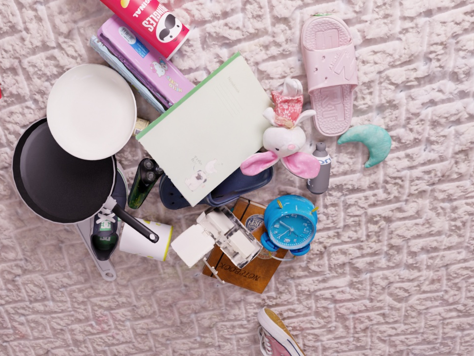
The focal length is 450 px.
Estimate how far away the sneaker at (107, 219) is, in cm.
98.8
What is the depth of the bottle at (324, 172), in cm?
93.7
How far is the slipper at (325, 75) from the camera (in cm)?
83.8
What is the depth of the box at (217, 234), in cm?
93.4
